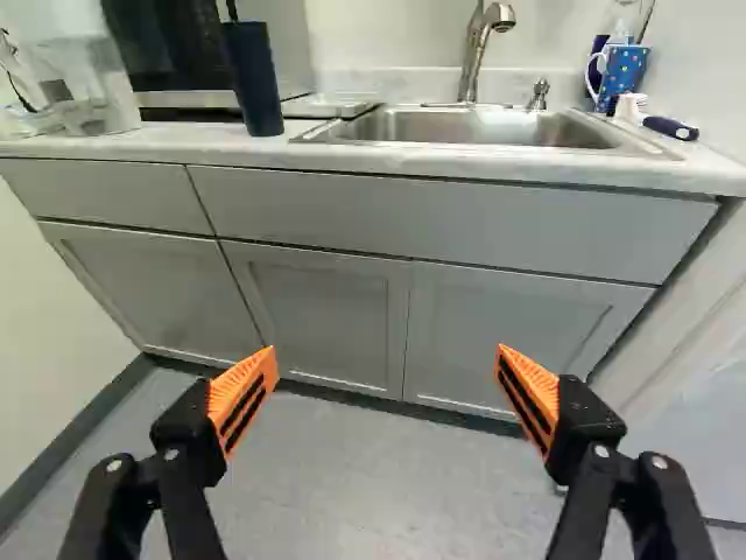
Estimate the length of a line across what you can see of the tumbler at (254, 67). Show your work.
True span ≈ 7.0 cm
Endpoints: (233, 71), (273, 64)
Span in the image = √((273 - 233)² + (71 - 64)²) = 41 px
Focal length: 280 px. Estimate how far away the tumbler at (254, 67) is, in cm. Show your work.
Distance = focal length × true span / span in the image = 280 × 7.0 / 41 = 47.8 cm
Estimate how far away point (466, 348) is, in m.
0.695
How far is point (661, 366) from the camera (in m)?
0.514
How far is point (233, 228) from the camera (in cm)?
60.0
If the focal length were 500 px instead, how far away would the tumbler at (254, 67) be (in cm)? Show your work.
Distance = focal length × true span / span in the image = 500 × 7.0 / 41 = 85.4 cm
